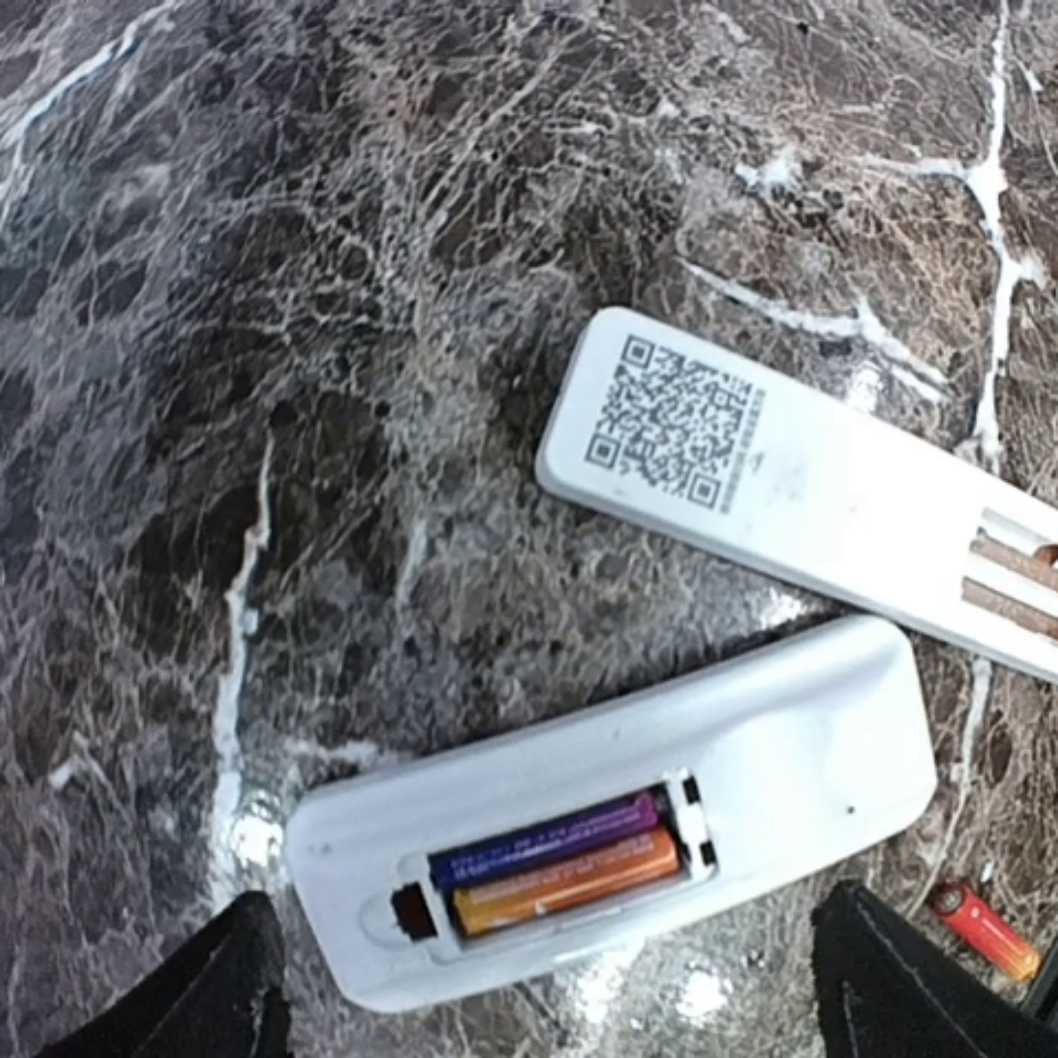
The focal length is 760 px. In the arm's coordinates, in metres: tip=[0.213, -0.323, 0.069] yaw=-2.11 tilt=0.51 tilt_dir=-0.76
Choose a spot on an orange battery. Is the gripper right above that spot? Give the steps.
Orange battery: at (638, 860)
Going straight down, the gripper lands at: (526, 848)
Error right in the picture: about 0.021 m
Error up in the picture: about -0.004 m
Picture right, in the arm's axes = (cos(yaw), sin(yaw)) = (cos(-2.11), sin(-2.11)) = (-0.513, -0.858)
Picture up, in the arm's axes = (-sin(yaw), cos(yaw)) = (0.858, -0.513)
Move = error right * picture right + error up * picture up = 0.021 * (-0.513, -0.858) + (-0.004) * (0.858, -0.513) = (-0.014, -0.016) m
Target = tip + move = (0.213, -0.323) + (-0.014, -0.016) = (0.199, -0.339) m
Length of the move = sqrt((-0.014)^2 + (-0.016)^2) = 0.021 m
Lined up (within 0.02 m)? 0.021 >= 0.02, so no
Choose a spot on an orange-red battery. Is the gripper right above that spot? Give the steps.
Orange-red battery: at (957, 904)
Going straight down, the gripper lands at: (526, 848)
Error right in the picture: about 0.105 m
Error up in the picture: about -0.034 m
Picture right, in the arm's axes = (cos(yaw), sin(yaw)) = (cos(-2.11), sin(-2.11)) = (-0.513, -0.858)
Picture up, in the arm's axes = (-sin(yaw), cos(yaw)) = (0.858, -0.513)
Move = error right * picture right + error up * picture up = 0.105 * (-0.513, -0.858) + (-0.034) * (0.858, -0.513) = (-0.083, -0.073) m
Target = tip + move = (0.213, -0.323) + (-0.083, -0.073) = (0.130, -0.396) m
Length of the move = sqrt((-0.083)^2 + (-0.073)^2) = 0.111 m
Lined up (within 0.02 m)? 0.111 >= 0.02, so no
